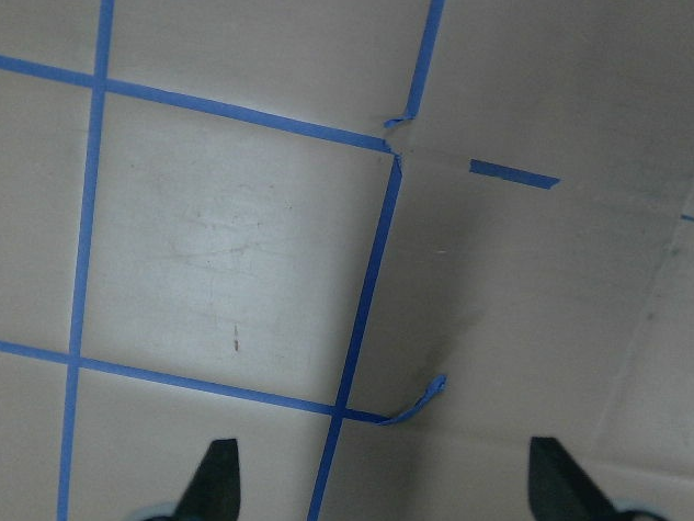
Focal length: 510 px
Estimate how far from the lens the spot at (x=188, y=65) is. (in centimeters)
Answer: roughly 39.2 cm
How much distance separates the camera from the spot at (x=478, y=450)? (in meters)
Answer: roughly 0.476 m
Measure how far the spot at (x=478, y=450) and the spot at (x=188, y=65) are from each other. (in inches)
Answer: roughly 16.5 in
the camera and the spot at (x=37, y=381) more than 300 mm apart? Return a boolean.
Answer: true
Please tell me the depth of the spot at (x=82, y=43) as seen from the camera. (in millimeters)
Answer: roughly 389 mm
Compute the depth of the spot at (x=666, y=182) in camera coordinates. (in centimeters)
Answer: roughly 41.2 cm
